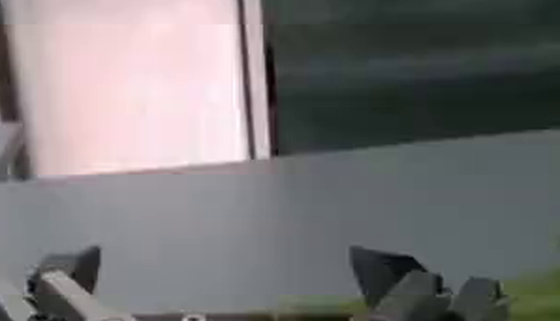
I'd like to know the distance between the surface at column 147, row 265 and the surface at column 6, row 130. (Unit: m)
About 0.42m, straight-line.
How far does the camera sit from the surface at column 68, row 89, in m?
Approximately 1.74m.
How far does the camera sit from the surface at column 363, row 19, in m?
1.53m.
